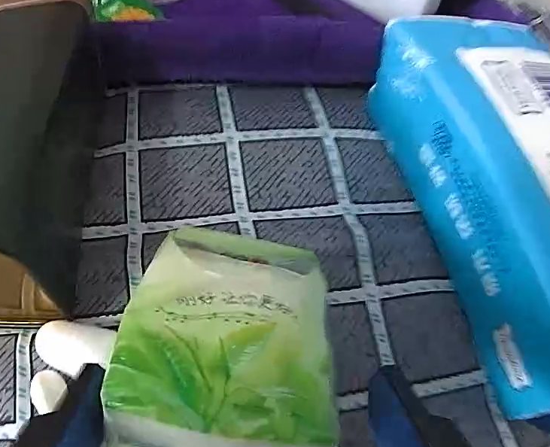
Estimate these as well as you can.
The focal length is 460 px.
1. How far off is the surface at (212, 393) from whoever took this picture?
99 millimeters
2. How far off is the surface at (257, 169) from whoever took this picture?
193 millimeters
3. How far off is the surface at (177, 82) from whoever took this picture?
213 millimeters
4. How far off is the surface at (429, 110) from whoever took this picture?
164 millimeters
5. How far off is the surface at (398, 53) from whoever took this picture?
173 millimeters
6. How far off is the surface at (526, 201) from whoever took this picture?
131 millimeters
